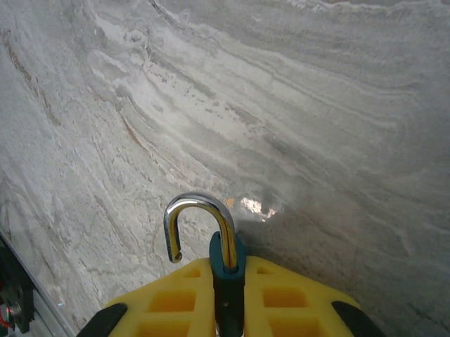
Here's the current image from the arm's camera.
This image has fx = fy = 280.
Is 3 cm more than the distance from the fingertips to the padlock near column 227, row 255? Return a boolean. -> true
